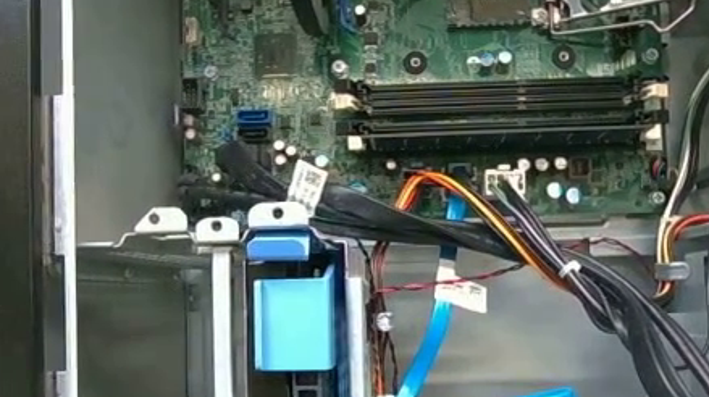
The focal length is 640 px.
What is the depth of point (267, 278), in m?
0.186
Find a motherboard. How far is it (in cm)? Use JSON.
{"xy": [372, 41], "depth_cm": 32.4}
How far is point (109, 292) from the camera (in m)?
0.250
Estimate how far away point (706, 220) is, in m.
0.288
